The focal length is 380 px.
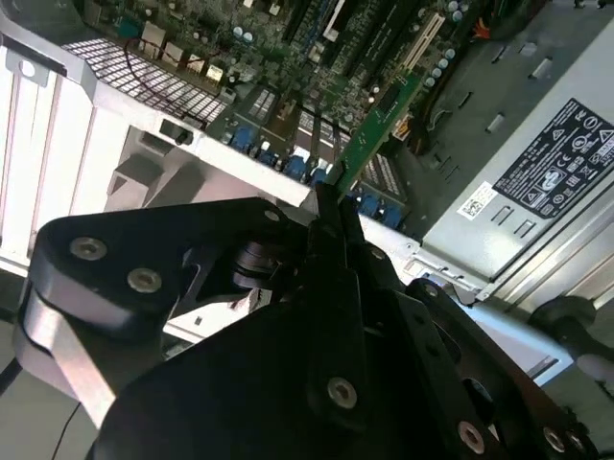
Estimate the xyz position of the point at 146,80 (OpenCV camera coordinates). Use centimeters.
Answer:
(-11.7, -10.8, 27.8)

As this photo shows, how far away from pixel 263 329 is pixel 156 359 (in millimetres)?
21

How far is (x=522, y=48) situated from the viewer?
253 mm

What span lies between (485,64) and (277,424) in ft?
1.026

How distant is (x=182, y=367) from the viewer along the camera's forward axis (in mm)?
64

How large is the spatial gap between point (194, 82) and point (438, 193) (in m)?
0.219

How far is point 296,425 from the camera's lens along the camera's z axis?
0.208ft

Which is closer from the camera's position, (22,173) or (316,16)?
(316,16)

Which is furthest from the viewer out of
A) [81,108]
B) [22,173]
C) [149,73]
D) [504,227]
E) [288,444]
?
[22,173]

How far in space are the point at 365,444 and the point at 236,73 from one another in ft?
1.125

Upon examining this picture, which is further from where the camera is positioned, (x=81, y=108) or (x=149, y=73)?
(x=81, y=108)

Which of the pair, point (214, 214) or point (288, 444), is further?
point (214, 214)

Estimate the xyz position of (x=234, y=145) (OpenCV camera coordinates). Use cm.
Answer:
(-4.6, -5.3, 24.6)

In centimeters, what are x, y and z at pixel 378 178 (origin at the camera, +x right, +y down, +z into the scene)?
(5.9, -3.9, 30.7)

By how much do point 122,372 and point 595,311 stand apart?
0.607 metres

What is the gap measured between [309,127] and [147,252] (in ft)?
0.869

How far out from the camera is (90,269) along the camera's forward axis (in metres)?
0.071

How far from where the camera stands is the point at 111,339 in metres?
0.071

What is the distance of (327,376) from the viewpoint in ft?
0.221

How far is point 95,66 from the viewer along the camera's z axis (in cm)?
25.7

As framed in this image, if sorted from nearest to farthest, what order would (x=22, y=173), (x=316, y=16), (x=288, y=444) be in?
1. (x=288, y=444)
2. (x=316, y=16)
3. (x=22, y=173)

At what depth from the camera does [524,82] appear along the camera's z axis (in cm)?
23.5

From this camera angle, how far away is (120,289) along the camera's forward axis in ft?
0.230
